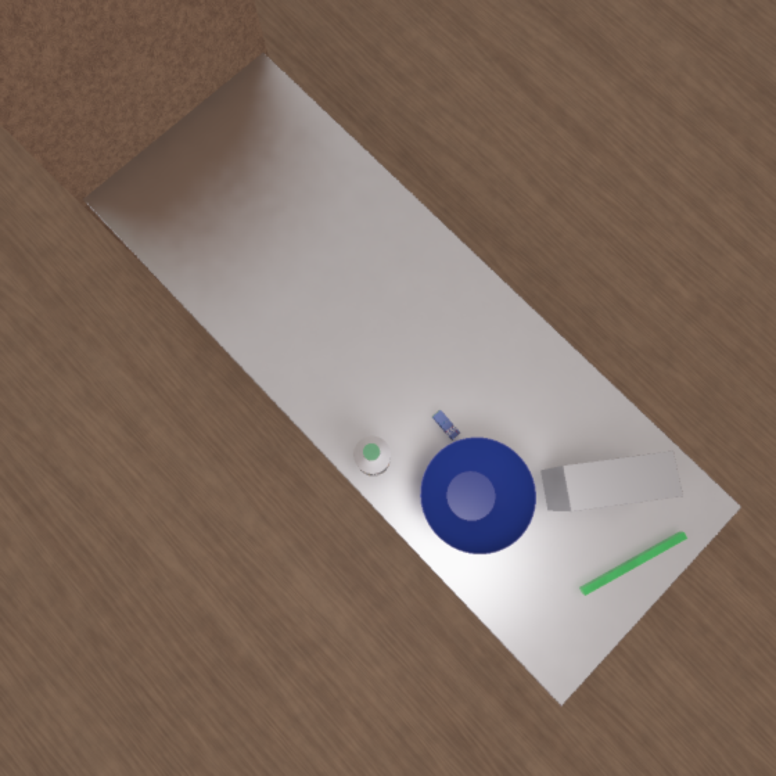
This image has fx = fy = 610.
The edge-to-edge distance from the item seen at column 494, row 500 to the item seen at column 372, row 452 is 68 mm.
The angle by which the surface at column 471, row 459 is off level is 47 degrees.
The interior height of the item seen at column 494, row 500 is 95 mm.
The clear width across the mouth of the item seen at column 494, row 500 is 213 mm.
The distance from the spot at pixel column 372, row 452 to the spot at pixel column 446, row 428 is 234 mm.
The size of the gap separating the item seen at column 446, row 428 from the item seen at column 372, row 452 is 114 mm.
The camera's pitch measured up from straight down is 11 degrees.
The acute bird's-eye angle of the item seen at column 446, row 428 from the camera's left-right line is 50 degrees.
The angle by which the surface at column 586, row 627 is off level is 0 degrees.
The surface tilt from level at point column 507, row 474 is 52 degrees.
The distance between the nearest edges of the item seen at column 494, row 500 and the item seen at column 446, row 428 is 40 mm.
